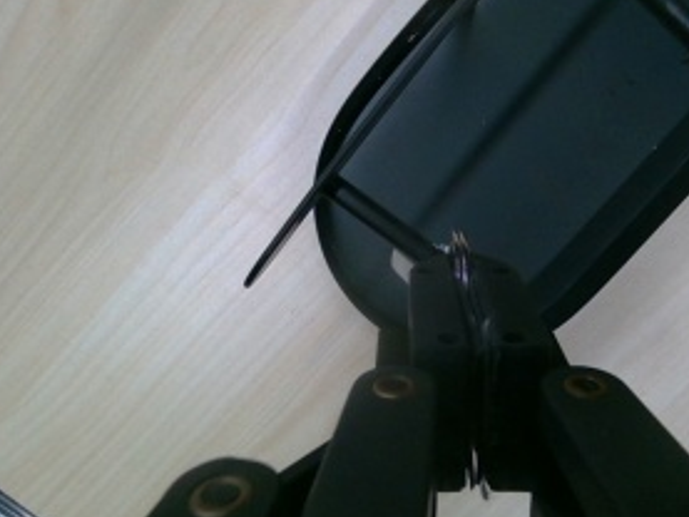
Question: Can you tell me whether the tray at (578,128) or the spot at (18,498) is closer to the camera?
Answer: tray at (578,128)

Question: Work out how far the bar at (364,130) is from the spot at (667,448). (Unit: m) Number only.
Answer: 0.240

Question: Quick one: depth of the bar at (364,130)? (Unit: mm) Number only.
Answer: 278

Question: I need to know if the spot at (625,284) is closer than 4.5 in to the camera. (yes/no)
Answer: No

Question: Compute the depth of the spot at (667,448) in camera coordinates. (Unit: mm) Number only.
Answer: 56

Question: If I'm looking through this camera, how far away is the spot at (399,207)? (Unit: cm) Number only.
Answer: 28.3

